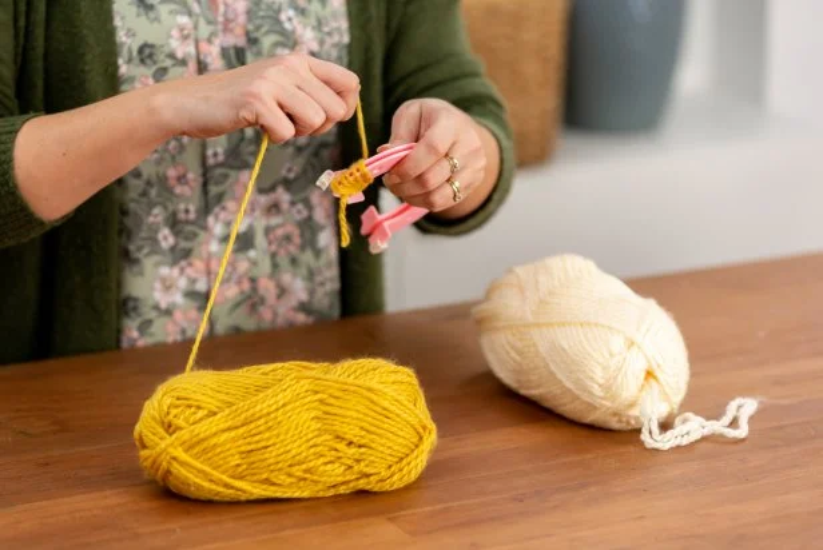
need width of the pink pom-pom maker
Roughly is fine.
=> ~7cm.
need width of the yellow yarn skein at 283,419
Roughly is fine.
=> ~17cm.
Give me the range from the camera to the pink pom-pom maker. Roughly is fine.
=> ~151cm.
